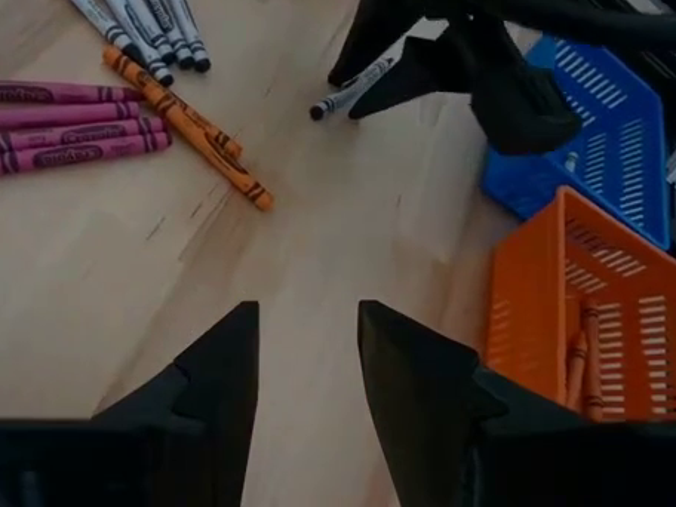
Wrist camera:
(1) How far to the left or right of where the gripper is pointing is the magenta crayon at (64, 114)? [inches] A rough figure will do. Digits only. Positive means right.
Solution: -4
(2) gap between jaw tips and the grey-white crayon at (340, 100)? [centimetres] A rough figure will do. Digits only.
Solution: 22
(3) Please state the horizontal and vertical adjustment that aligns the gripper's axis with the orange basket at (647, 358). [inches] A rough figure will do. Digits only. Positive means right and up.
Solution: 8, -4
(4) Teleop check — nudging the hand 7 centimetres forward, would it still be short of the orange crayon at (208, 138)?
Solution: yes
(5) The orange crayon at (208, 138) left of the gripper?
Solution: yes
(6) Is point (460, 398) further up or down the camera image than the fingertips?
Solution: down
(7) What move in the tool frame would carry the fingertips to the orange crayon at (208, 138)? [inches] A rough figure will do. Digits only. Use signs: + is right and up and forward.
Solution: -2, 1, 6
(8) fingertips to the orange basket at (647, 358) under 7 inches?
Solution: no
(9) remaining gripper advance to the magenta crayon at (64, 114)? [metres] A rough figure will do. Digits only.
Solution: 0.12
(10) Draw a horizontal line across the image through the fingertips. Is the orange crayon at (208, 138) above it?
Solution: yes
